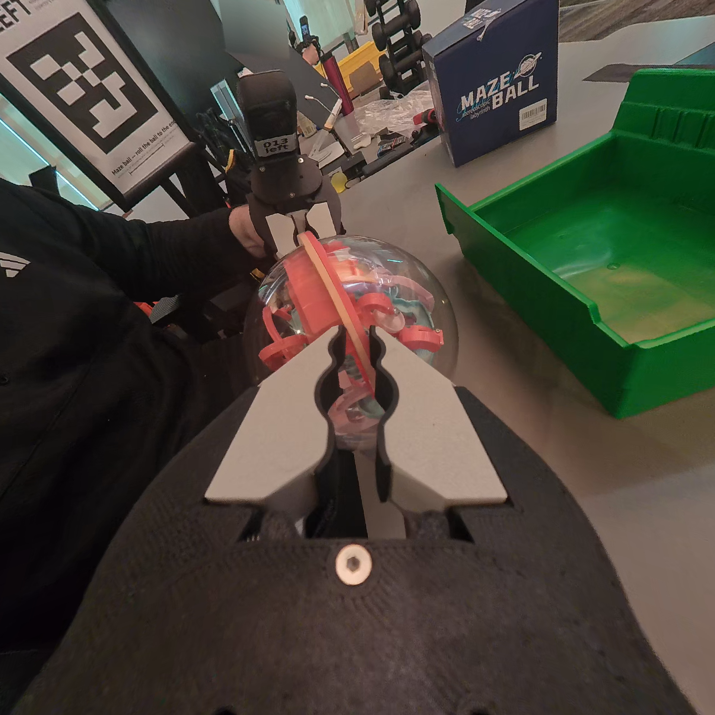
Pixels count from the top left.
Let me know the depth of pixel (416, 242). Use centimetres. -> 46.9
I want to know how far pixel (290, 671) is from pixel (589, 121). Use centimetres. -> 69.3
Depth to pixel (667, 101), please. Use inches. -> 10.9
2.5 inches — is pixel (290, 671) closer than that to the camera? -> yes
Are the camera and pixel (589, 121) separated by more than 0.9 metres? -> no
